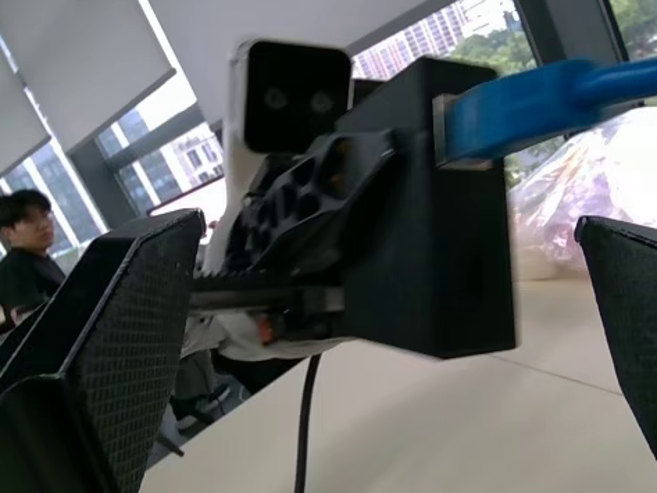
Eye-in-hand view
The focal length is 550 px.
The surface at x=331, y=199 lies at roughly 4.6 inches from the camera.
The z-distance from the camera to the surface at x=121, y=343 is 2.8 inches.
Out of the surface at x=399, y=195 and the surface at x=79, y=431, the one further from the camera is the surface at x=399, y=195.
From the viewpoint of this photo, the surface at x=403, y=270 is 4.3 inches away.
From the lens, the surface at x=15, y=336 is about 2.7 inches away.
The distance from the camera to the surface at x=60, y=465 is 2.5 inches.
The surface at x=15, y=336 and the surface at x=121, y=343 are 0.5 inches apart.
